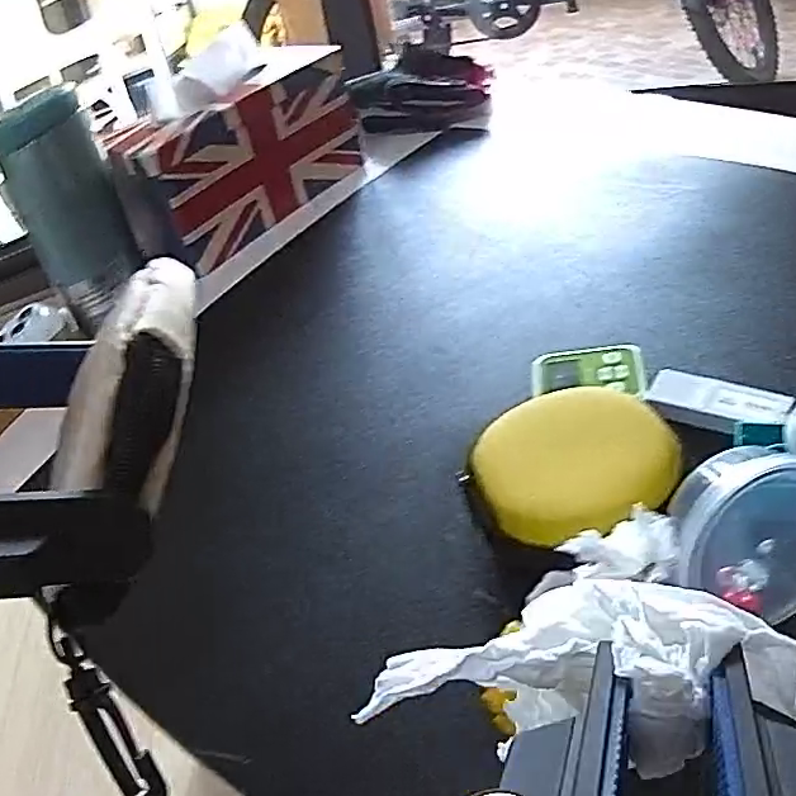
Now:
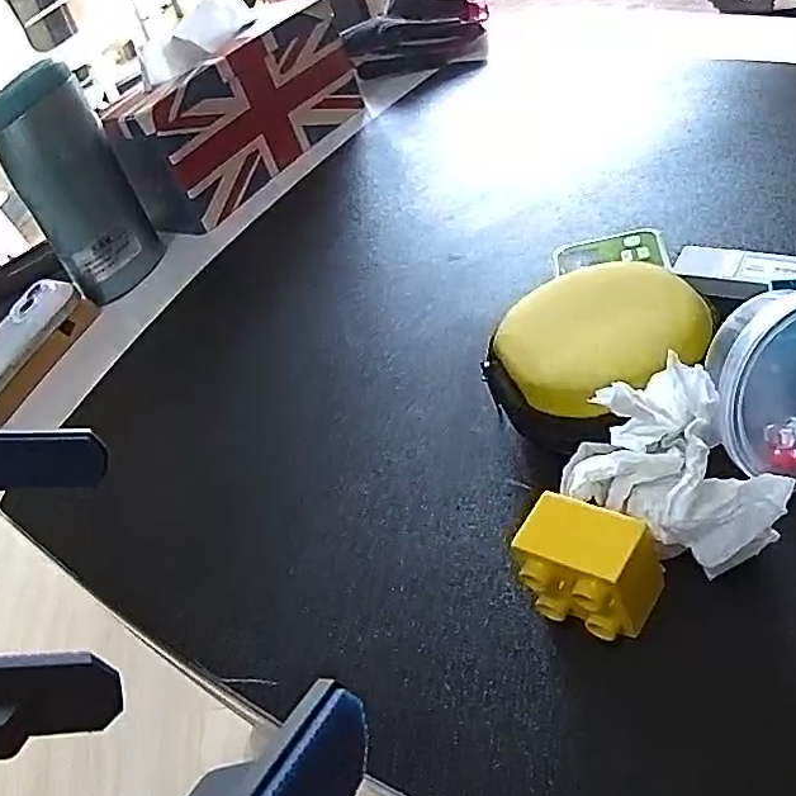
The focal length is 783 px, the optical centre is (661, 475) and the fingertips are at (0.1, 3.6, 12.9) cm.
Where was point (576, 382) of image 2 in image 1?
[546, 513]
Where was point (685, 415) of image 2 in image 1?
[646, 560]
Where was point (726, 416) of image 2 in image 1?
[685, 565]
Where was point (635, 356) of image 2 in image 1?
[604, 491]
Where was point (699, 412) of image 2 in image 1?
[659, 562]
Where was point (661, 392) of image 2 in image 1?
[626, 541]
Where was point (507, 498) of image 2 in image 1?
[475, 610]
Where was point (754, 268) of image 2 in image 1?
[726, 400]
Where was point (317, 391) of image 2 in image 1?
[298, 477]
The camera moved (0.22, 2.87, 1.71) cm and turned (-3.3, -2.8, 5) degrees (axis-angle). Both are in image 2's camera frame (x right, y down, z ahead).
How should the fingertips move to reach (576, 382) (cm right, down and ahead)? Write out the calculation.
Same point in image 1: (546, 513)
Lens distortion: small
Without the rotation = (546, 513) rotated by (3.3, 2.8, -5) degrees = (587, 476)
Disparity in y = 476 - 382 = 94 px
Pixels from centre = 476 - 475 = 1 px
Depth = (focal length * move down - pixels from centre * move ahead) / disparity = (783 * 2.87 - 1 * 1.71) / 94 = (2247.21 - 1.71) / 94 = 2245.5 / 94 = 23.9 cm
Right of the camera = (x - centre x) * depth / focal length = (576 - 661) * 23.9 / 783 = -2.6 cm
Down from the camera = (y - centre y) * depth / focal length = (382 - 475) * 23.9 / 783 = -2.8 cm
Offset = (right, down, depth) - fingertips = (-2.6, -2.8, 23.9) - (0.1, 3.6, 12.9) = (-2.7, -6.4, 11.0) cm
Would the fingertips close on that exact spot? no
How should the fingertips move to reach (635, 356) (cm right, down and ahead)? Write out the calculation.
Same point in image 1: (604, 491)
Lens distortion: small
Without the rotation = (604, 491) rotated by (3.3, 2.8, -5) degrees = (642, 449)
Disparity in y = 449 - 356 = 93 px
Pixels from centre = 449 - 475 = -26 px
Depth = (focal length * move down - pixels from centre * move ahead) / disparity = (783 * 2.87 - (-26) * 1.71) / 93 = (2247.21 - (-44.46)) / 93 = 2291.67 / 93 = 24.6 cm
Right of the camera = (x - centre x) * depth / focal length = (635 - 661) * 24.6 / 783 = -0.8 cm
Down from the camera = (y - centre y) * depth / focal length = (356 - 475) * 24.6 / 783 = -3.7 cm
Offset = (right, down, depth) - fingertips = (-0.8, -3.7, 24.6) - (0.1, 3.6, 12.9) = (-0.9, -7.3, 11.7) cm
Would the fingertips close on that exact spot? no
